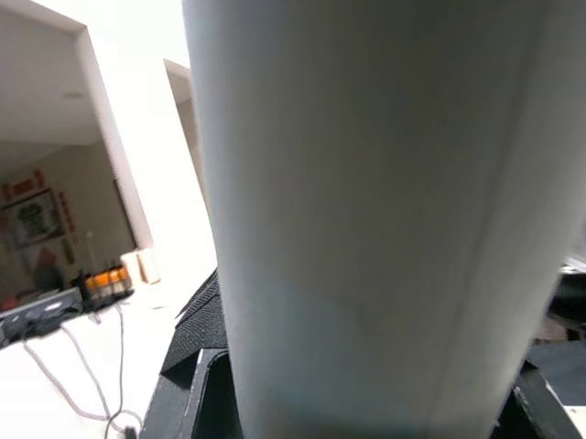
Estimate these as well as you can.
Question: Point 525,243 — depth? [cm]
Answer: 4.9

Question: I need to know: is the leg seen at 365,219 over 3.1 cm from the camera?
Answer: yes

Question: please estimate depth for point 334,336
[cm]
Answer: 5.6

Question: What depth does the camera see point 406,396 at? [cm]
Answer: 6.0

Question: At what distance from the camera does point 558,130 appear? [cm]
Answer: 4.4

Question: How far apart are the leg seen at 365,219 and point 558,130 in real space, point to point? [cm]
Answer: 2.5

Question: Camera distance of point 177,370? [cm]
Answer: 6.7

Question: Guess how far point 269,240 is from the lens. [cm]
Answer: 5.3

